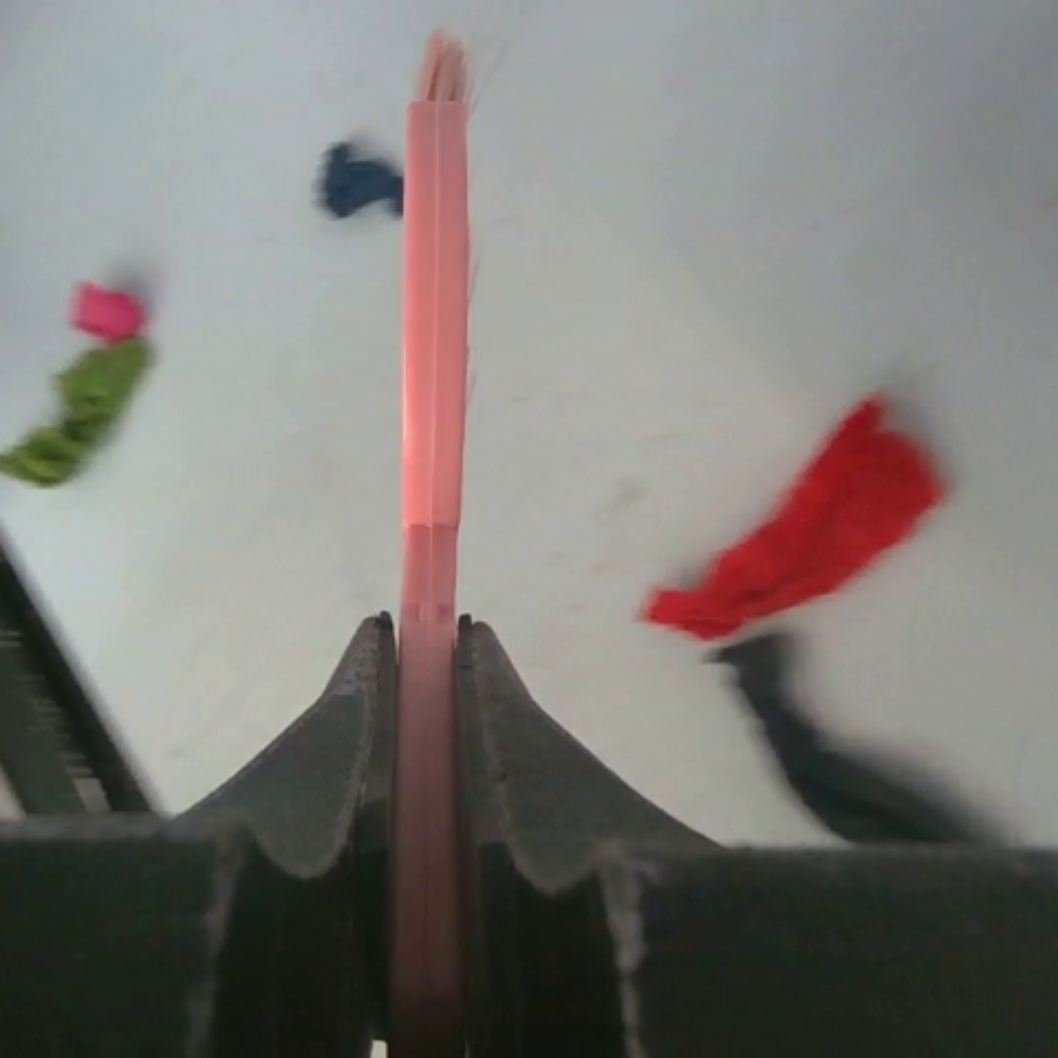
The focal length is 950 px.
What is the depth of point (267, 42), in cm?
48.7
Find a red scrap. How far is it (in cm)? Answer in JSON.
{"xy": [862, 494], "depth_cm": 34.8}
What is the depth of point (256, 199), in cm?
47.8
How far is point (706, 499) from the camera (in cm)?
37.7
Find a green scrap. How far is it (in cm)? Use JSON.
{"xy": [98, 380], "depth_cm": 48.4}
